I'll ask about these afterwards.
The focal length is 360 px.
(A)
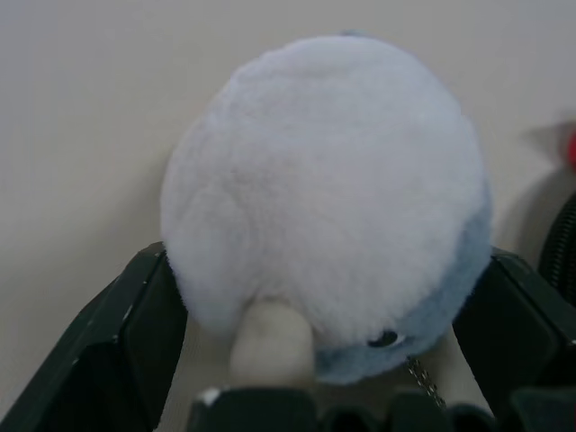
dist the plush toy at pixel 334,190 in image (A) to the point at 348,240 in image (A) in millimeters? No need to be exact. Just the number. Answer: 9
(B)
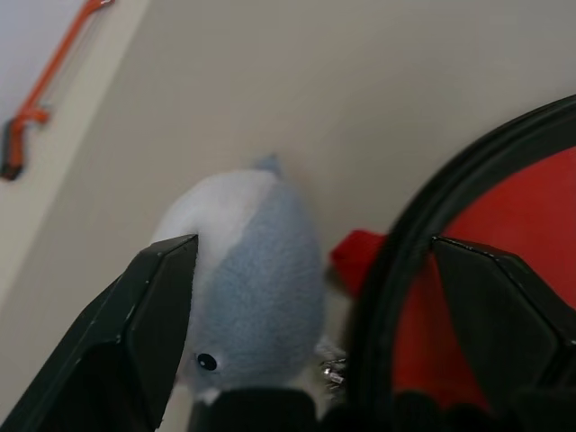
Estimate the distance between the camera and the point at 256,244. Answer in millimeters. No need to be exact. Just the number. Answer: 103
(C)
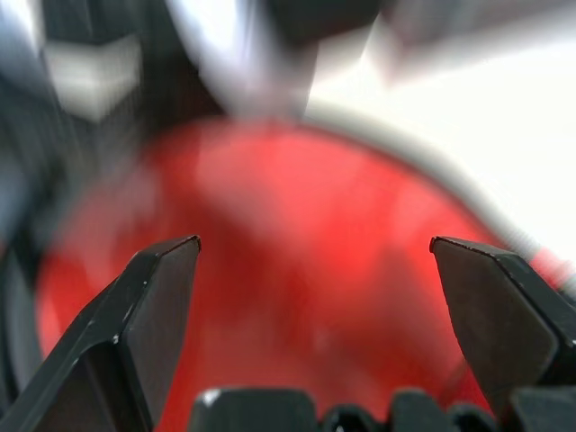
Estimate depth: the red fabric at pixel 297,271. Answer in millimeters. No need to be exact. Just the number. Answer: 139
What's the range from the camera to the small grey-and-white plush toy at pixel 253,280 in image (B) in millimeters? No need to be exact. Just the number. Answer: 100
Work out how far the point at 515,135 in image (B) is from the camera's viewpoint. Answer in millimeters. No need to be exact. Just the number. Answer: 116
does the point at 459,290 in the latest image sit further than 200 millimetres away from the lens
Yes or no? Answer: No.
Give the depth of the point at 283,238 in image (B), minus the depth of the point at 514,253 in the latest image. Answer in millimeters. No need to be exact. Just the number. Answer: 29
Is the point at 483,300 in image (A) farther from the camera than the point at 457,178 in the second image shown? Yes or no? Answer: No.
